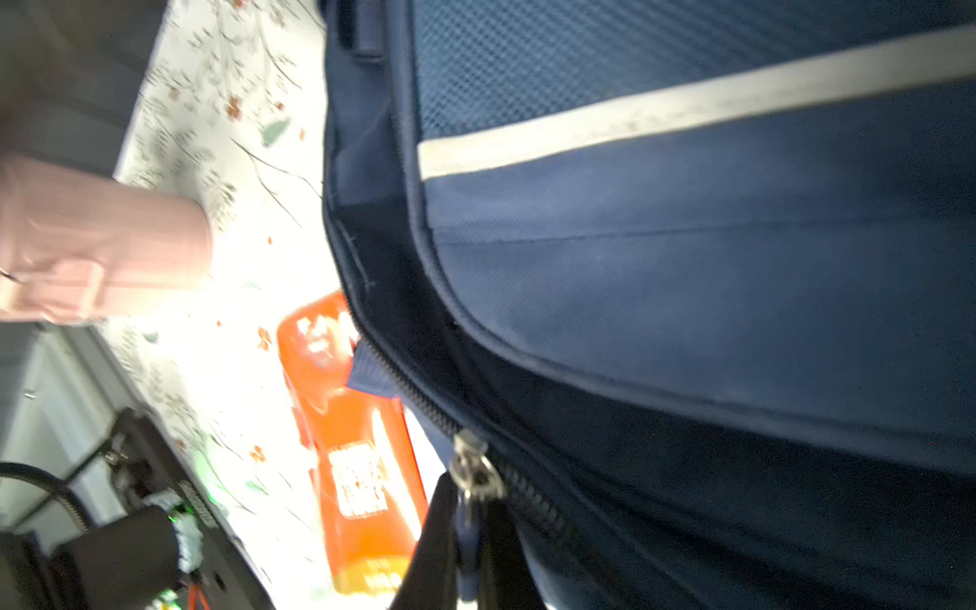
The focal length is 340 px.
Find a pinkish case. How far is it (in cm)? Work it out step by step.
Position in the image: (107, 248)
Edge pixels: (105, 179), (105, 316)
Size in pixels = 316 - 179 = 137 px
Physical size ≈ 8.2 cm
Depth = focal length · physical size / size in pixels = 340 · 8.2 / 137 = 20.4 cm
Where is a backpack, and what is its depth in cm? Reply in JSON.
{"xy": [648, 212], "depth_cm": 5.8}
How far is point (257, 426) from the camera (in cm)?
24.1
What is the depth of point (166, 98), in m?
0.29
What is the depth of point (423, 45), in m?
0.07
